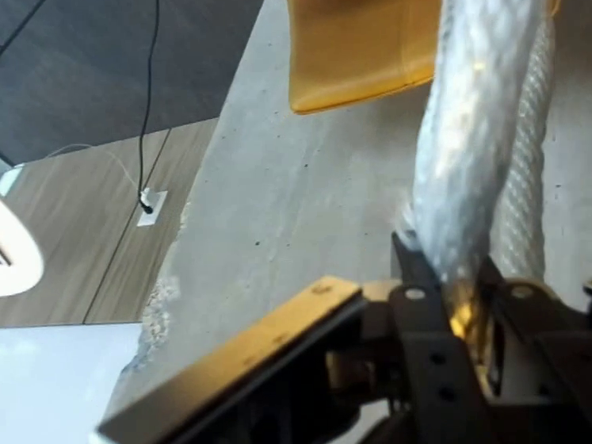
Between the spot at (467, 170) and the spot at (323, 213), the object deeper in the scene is the spot at (323, 213).
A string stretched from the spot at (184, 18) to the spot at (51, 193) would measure 111 cm.
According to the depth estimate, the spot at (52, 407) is 187 cm from the camera.
